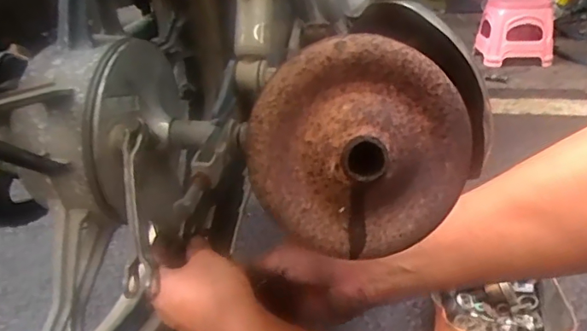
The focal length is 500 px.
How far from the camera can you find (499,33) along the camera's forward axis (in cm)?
187.0

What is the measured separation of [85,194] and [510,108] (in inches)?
52.66

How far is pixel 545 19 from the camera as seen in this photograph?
1872 mm

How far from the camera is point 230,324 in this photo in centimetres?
33.0

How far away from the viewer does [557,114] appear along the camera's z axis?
1.390 meters

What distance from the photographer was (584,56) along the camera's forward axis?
193.7 cm

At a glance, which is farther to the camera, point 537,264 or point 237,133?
point 237,133

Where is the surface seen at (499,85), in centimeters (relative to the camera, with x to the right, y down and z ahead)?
(68.1, -26.4, 166.7)

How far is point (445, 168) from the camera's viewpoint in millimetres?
231

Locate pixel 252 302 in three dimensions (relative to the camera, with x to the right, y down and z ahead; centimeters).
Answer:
(-2.9, 9.7, 35.6)

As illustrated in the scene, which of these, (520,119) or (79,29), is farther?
(520,119)

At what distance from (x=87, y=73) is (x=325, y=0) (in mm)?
576

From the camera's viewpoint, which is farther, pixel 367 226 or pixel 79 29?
pixel 79 29

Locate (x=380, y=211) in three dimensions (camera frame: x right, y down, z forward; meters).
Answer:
(0.041, 0.021, 0.237)

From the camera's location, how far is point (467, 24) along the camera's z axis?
2436 mm

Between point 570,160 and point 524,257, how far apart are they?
70 mm

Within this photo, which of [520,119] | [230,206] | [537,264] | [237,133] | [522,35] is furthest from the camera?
[522,35]

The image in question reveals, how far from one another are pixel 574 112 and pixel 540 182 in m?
1.233

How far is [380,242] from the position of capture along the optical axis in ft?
0.775

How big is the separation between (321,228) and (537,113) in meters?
1.351

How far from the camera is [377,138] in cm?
22.2

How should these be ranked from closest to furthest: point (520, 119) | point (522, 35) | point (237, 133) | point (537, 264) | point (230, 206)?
point (537, 264), point (237, 133), point (230, 206), point (520, 119), point (522, 35)

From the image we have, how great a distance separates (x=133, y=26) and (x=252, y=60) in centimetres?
29.5
